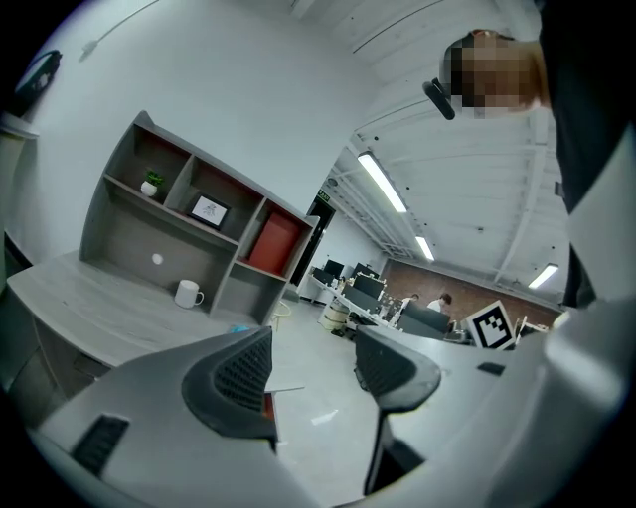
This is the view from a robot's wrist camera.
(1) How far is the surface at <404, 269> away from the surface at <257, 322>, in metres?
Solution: Around 5.304 m, point to point.
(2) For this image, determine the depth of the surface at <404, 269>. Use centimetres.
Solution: Estimated at 477.0 cm.
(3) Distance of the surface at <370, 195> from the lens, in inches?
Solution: Its depth is about 117.0 in.
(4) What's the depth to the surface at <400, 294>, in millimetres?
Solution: Approximately 4520 mm.
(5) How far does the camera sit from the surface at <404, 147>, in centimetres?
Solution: It's 152.3 cm away.
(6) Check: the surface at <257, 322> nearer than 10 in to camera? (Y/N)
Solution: N
